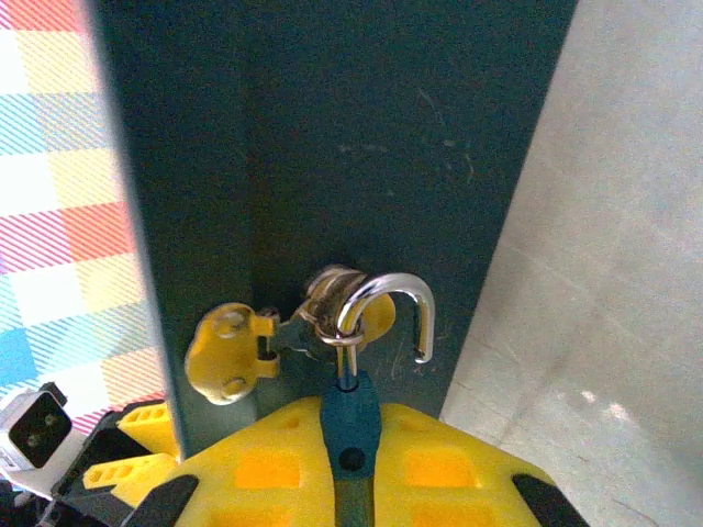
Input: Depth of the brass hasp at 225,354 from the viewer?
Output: ~69 mm.
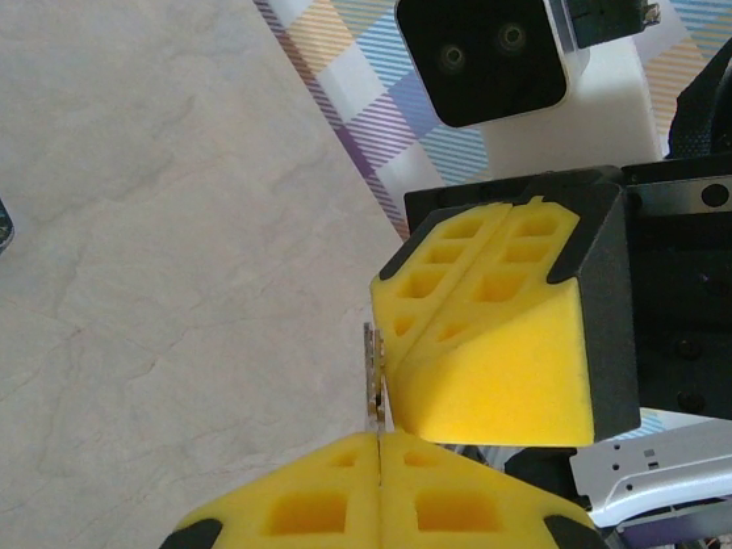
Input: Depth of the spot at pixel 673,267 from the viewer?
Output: ~132 mm.
